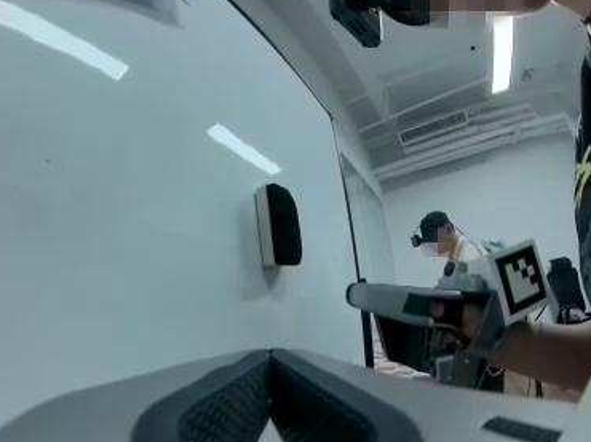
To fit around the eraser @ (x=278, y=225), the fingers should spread 5.6 cm.
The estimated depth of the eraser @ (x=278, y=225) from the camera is 29.7 cm.
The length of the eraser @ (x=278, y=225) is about 10.8 cm.
